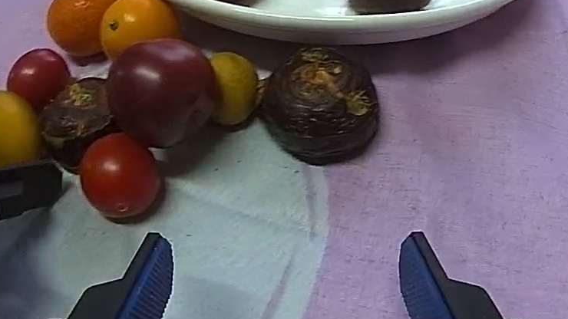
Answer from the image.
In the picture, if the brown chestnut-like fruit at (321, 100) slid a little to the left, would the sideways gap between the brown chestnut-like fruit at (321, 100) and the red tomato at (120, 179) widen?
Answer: no
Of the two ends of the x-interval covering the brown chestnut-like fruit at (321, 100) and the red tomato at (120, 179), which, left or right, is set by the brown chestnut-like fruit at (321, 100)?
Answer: right
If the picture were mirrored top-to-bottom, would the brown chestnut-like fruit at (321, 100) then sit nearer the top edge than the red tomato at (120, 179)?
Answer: no
